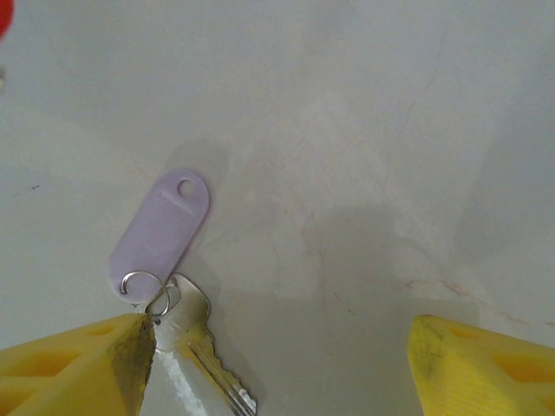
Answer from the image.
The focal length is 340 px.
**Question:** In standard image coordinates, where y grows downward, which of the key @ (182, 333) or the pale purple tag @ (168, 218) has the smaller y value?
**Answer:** The pale purple tag

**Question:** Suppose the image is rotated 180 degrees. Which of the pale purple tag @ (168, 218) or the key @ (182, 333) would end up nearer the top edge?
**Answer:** The key

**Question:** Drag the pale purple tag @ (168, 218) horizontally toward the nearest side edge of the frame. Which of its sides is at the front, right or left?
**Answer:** Left

